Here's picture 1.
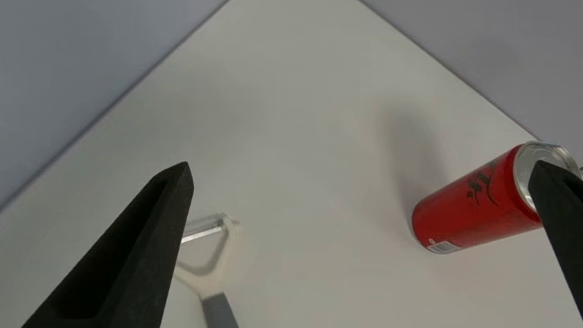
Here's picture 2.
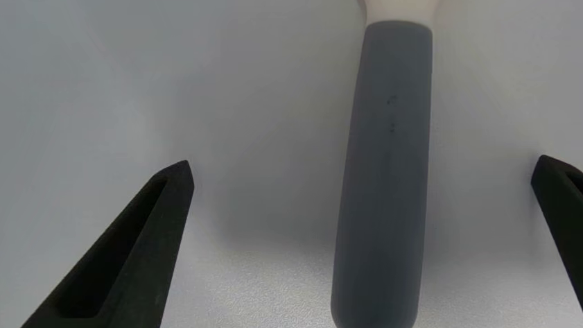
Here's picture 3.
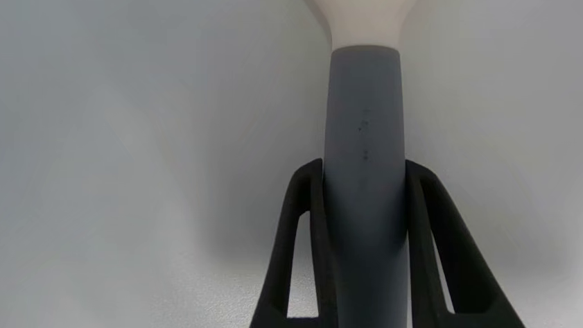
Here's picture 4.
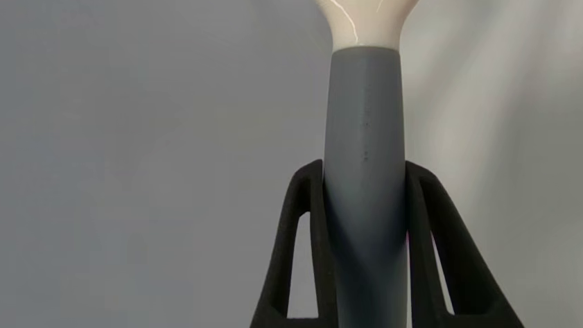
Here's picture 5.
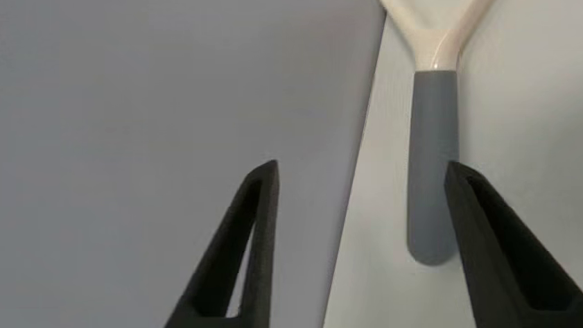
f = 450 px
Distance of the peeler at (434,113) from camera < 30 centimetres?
Yes.
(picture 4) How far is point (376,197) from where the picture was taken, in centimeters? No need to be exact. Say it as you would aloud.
Eleven centimetres.
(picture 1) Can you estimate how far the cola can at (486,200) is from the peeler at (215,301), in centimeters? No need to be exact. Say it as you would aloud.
Twenty-one centimetres.
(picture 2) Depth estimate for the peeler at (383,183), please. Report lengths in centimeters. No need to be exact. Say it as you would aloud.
Eleven centimetres.
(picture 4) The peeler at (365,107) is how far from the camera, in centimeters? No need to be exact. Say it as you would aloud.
Eleven centimetres.
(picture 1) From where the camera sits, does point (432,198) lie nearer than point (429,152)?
Yes.
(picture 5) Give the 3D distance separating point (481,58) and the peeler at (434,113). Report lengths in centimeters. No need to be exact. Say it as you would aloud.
Three centimetres.
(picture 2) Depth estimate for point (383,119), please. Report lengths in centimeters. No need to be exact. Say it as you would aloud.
Eleven centimetres.
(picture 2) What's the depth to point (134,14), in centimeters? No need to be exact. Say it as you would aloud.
Fourteen centimetres.
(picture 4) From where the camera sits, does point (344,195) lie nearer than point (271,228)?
Yes.
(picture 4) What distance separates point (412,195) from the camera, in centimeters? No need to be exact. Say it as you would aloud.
Eleven centimetres.
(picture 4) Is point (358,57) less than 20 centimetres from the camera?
Yes.
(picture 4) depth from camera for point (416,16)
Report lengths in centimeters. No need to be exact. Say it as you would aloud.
Twenty-one centimetres.
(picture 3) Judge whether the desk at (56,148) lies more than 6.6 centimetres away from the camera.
Yes.
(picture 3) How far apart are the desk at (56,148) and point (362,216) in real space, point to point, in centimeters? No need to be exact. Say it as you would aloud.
Ten centimetres.
